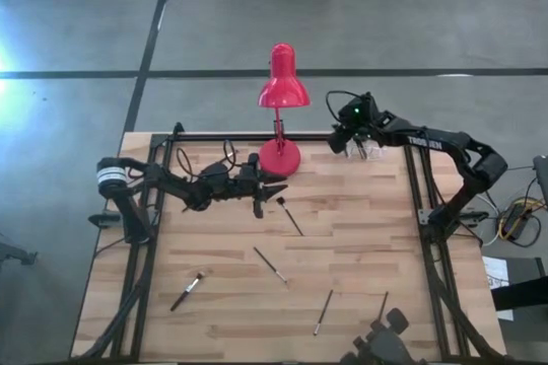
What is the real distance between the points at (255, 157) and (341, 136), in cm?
27.5
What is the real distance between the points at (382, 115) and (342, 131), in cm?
14.8
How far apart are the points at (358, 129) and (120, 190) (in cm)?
65.1
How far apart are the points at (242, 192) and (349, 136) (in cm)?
38.6
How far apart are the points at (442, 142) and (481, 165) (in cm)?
9.2
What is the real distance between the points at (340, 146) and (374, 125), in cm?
15.2
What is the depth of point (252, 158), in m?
0.929
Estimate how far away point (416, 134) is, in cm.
78.8
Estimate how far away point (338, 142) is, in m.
0.990
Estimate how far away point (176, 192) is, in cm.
81.5
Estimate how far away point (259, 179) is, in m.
0.930
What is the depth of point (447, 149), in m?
0.724
